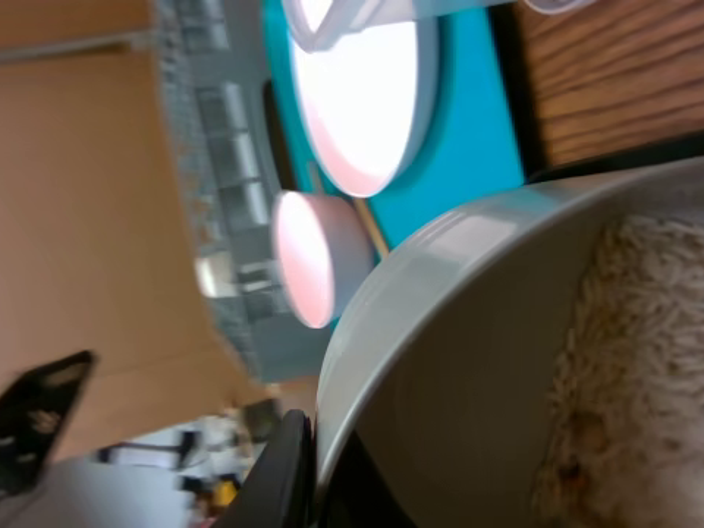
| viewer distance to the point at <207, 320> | 39.5in |
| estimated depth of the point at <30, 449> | 14.2in |
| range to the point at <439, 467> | 5.2in |
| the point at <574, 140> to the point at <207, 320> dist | 36.0in |
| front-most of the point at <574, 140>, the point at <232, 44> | the point at <574, 140> |
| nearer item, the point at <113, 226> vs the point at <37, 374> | the point at <37, 374> |
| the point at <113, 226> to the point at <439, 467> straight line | 37.6in |
